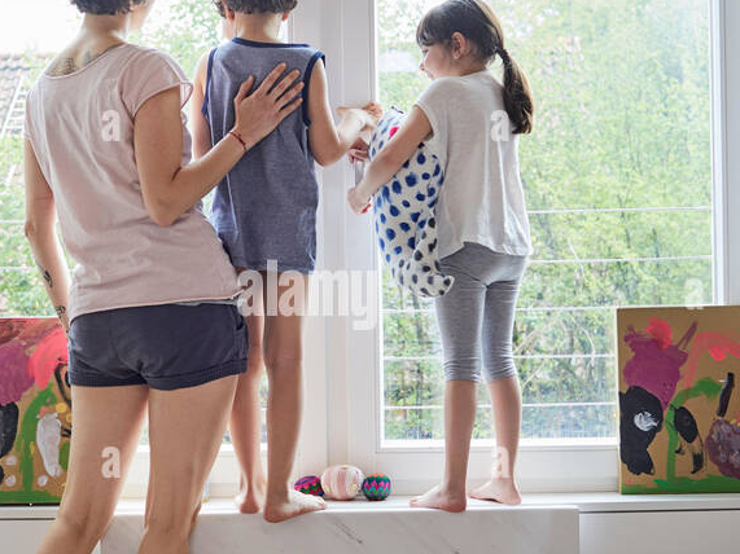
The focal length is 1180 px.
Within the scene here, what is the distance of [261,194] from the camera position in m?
2.48

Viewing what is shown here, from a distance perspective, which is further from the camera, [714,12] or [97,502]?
[714,12]

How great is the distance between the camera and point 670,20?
2.86 metres

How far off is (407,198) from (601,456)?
2.51ft

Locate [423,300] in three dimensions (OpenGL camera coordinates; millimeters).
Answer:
(123, -58, -2775)

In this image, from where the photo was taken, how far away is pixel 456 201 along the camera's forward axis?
2.60 meters

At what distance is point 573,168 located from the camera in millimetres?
2828

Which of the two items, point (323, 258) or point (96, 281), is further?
point (323, 258)

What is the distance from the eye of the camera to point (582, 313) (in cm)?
281

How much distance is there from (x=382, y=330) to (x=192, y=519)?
2.15ft

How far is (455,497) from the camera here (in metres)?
2.52

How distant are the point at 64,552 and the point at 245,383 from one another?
1.68ft

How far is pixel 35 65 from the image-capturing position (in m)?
2.78

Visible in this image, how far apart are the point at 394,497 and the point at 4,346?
3.16 feet

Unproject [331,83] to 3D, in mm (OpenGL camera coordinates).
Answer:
(-93, 448, -2780)

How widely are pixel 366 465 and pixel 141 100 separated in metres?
1.01

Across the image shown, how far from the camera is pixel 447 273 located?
8.57ft

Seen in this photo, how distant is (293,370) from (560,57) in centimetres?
99

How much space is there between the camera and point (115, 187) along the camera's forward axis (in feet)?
7.66

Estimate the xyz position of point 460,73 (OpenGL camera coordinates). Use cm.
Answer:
(20, 45, -267)
